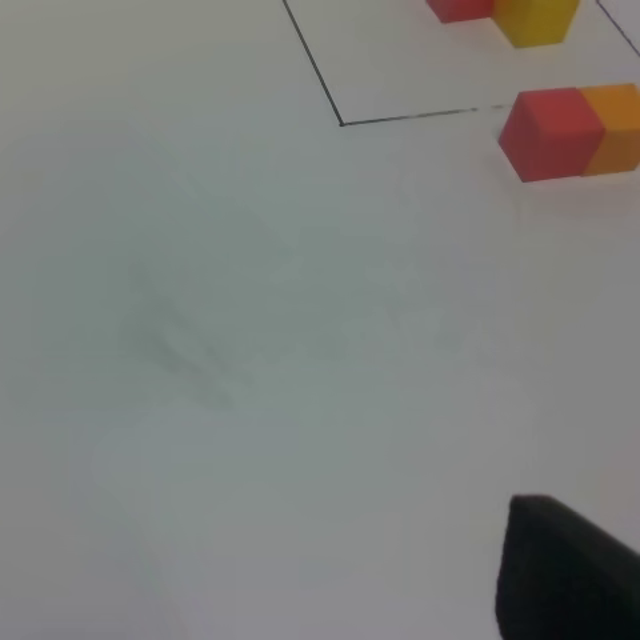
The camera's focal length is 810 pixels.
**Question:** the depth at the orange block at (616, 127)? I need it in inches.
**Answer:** 16.6 inches

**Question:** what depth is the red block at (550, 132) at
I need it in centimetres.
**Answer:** 42.7 centimetres

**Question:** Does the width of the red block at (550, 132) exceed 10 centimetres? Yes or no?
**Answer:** no

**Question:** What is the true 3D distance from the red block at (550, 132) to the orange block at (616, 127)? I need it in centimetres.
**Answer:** 3.3 centimetres

